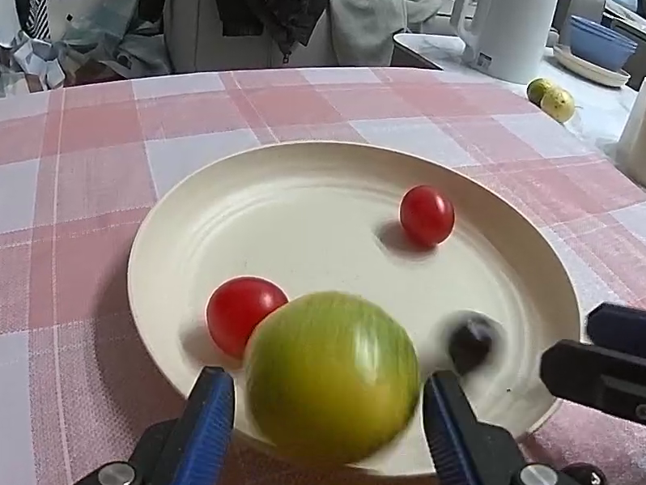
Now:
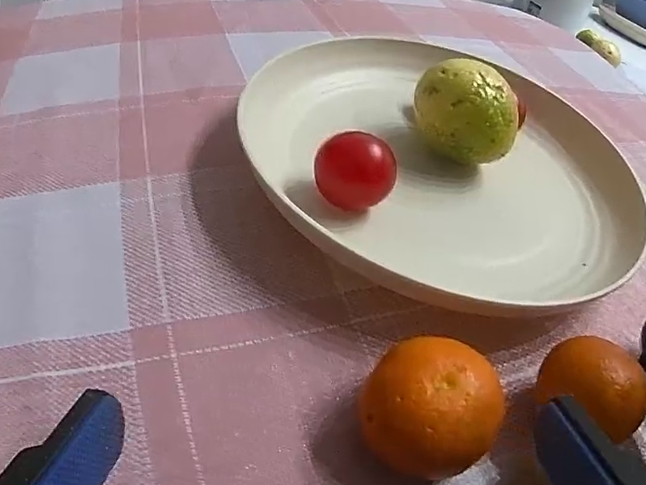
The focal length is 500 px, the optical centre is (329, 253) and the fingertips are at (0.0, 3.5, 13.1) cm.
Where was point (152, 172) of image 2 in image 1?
[59, 320]
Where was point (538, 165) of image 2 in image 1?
[464, 270]
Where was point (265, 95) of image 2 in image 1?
[163, 232]
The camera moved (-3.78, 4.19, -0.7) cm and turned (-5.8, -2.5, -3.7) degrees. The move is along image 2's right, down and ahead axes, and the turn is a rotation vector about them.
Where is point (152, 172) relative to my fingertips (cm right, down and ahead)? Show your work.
In image 1: (59, 320)
Lens distortion: too large to triangulate
Depth by eye ≈ 23.6 cm
Right of the camera ≈ -8.8 cm
Down from the camera ≈ -4.0 cm
From the fingertips = (right, down, depth) - fingertips = (-8.8, -4.0, 23.6) - (0.0, 3.5, 13.1) = (-8.8, -7.5, 10.5) cm
Between the fingers? no
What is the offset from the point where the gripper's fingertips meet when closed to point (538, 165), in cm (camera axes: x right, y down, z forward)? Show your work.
In image 1: (464, 270)
Lens distortion: too large to triangulate
Depth by eye ≈ 28.4 cm
Right of the camera ≈ 12.8 cm
Down from the camera ≈ -5.4 cm
From the fingertips = (right, down, depth) - fingertips = (12.8, -5.4, 28.4) - (0.0, 3.5, 13.1) = (12.8, -8.9, 15.3) cm
Between the fingers? no
